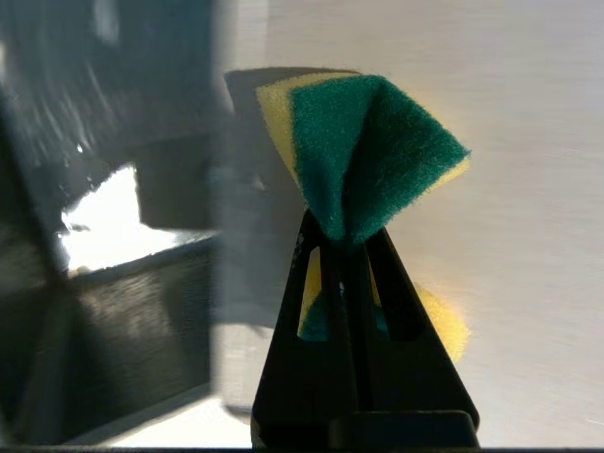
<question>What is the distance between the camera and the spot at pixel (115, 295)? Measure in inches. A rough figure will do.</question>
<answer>~14 in</answer>
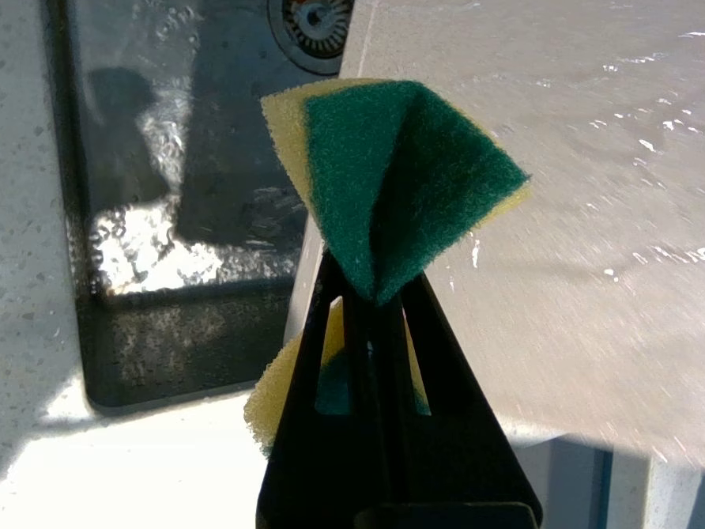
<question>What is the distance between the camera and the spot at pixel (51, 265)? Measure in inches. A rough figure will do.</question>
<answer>~9 in</answer>
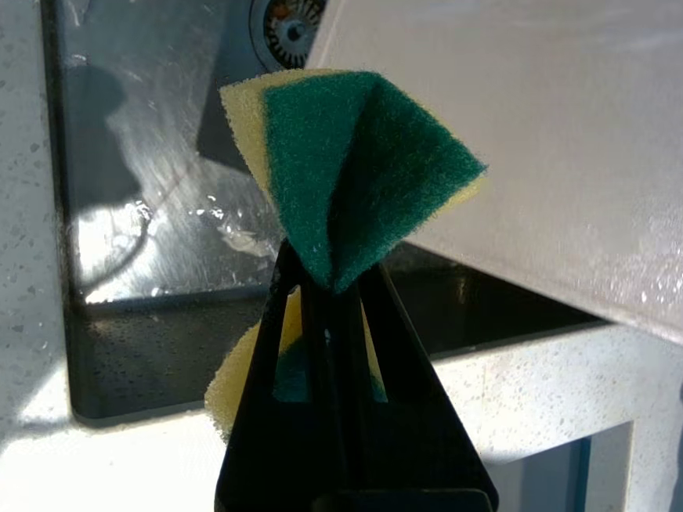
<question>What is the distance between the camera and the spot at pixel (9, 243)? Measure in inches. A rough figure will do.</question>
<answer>~9 in</answer>
